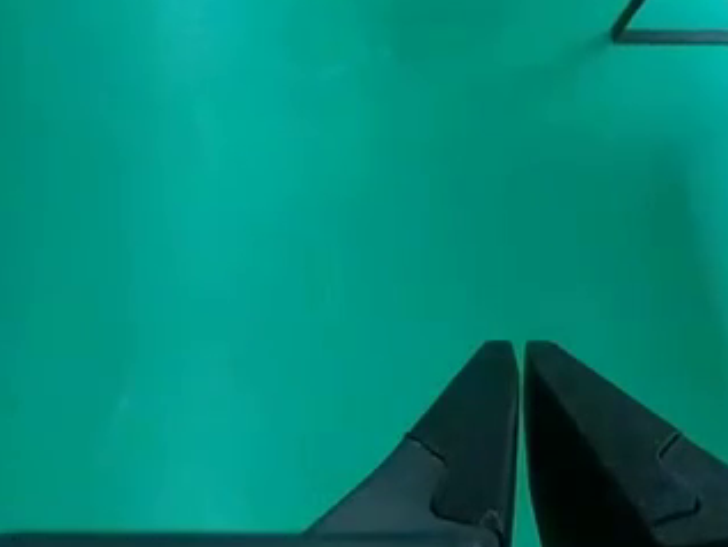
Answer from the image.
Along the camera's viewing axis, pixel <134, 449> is 0.422 m out.
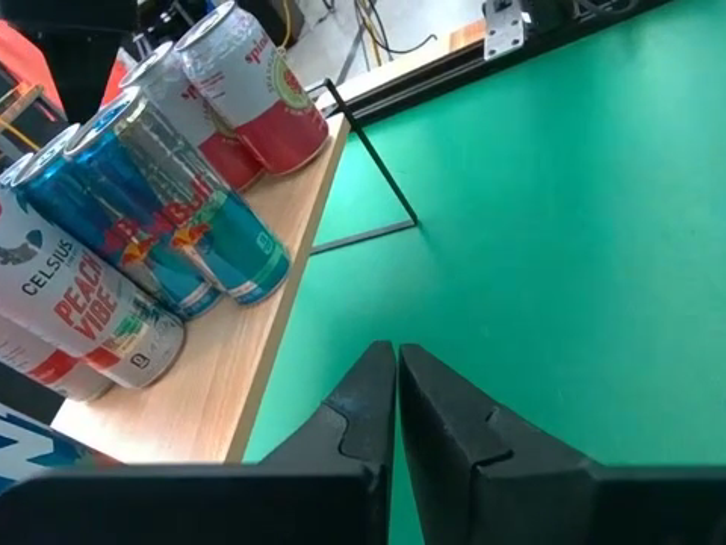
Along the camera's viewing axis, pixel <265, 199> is 0.400 m out.
